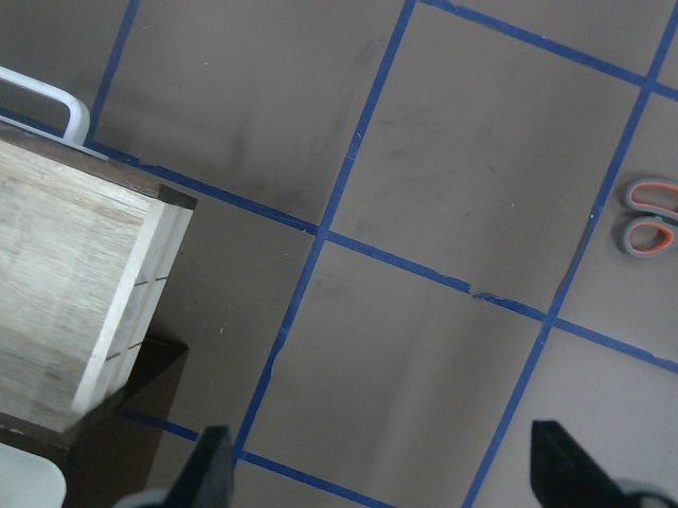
How far forward, along the gripper's axis, is the scissors @ 648,235 from the tips of the jaws? Report lengths in inches.
=> 12.7 inches
Report the horizontal and vertical correction that brings the gripper in line with the scissors @ 648,235. Report lengths in inches.
=> right by 11.1 inches and up by 1.8 inches
